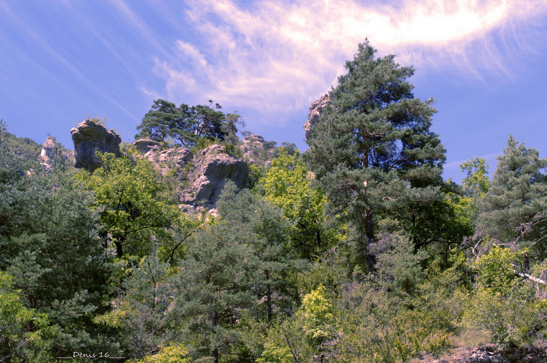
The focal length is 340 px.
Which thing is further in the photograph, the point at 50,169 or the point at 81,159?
the point at 81,159

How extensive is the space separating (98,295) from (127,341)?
2263 mm

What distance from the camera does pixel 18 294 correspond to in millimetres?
11273

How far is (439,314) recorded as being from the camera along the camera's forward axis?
48.3 ft

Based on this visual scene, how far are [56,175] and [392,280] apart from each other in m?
17.4

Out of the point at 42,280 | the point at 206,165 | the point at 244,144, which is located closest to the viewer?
the point at 42,280

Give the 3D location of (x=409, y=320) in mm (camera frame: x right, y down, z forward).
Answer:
(5656, 5798, 14180)

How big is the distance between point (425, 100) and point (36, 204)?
66.6ft

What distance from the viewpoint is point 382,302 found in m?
14.8

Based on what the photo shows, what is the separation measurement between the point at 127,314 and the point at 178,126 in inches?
1747

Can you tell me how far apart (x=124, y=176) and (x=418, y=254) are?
19381 millimetres

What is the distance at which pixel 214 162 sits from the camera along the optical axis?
129ft

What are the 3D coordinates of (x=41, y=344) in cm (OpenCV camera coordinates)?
(-733, 517, 1076)

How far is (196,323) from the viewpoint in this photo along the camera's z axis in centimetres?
1521

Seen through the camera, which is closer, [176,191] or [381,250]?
[381,250]

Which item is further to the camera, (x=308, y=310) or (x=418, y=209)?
(x=418, y=209)

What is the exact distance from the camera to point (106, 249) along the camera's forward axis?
15.6m

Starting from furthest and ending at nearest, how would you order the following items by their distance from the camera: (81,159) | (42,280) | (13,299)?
1. (81,159)
2. (42,280)
3. (13,299)

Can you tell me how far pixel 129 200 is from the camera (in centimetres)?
2373

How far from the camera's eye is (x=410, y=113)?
2047 centimetres

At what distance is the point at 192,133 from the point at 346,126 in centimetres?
3694

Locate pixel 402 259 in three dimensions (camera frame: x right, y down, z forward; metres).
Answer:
(6.13, 3.72, 16.17)

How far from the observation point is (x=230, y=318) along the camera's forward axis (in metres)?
16.2
